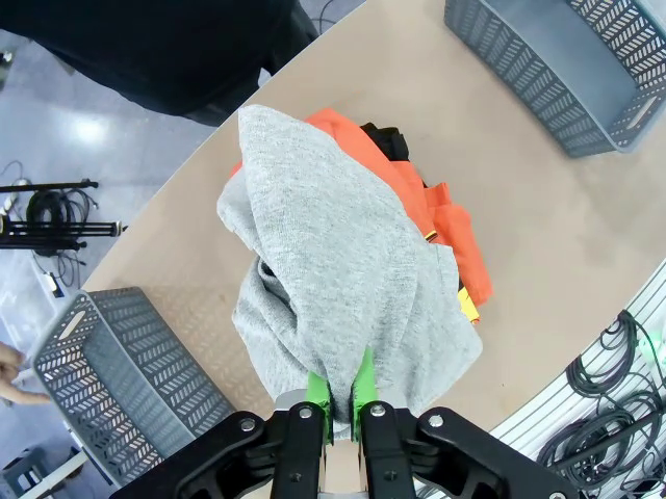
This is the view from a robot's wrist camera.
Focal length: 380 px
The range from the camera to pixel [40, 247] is 127 cm.
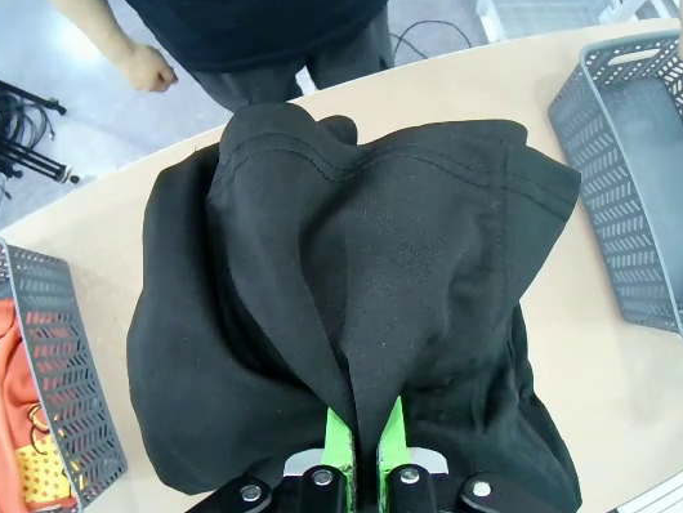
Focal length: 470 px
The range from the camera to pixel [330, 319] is 13 cm.
